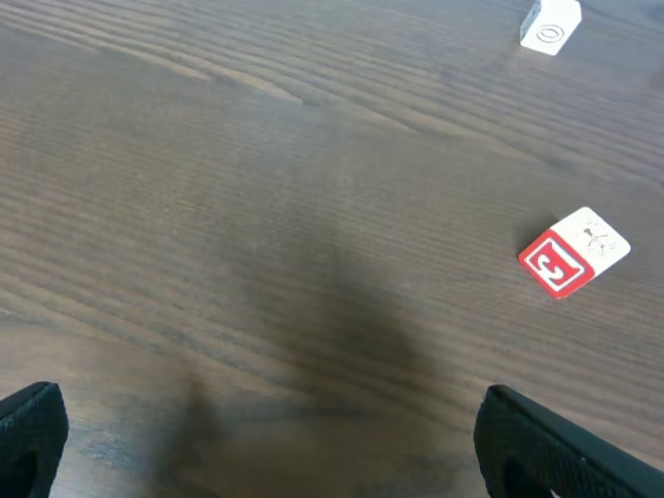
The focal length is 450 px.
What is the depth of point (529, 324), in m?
0.222
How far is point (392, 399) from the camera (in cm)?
19.4
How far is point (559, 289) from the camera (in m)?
0.227
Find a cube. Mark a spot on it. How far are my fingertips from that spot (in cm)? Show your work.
Where the fingertips would meet: at (263, 409), depth ≈ 9.5 cm
Cube: at (578, 248), depth ≈ 21.2 cm
Forward = object depth − fingertip depth = 21.2 − 9.5 = 11.7 cm
Right of the fingertips ≈ 14.9 cm
Down from the fingertips ≈ -3.5 cm
Distance = √(forward² + right² + down²) = √(11.7² + 14.9² + (-3.5)²) = 19.3 cm
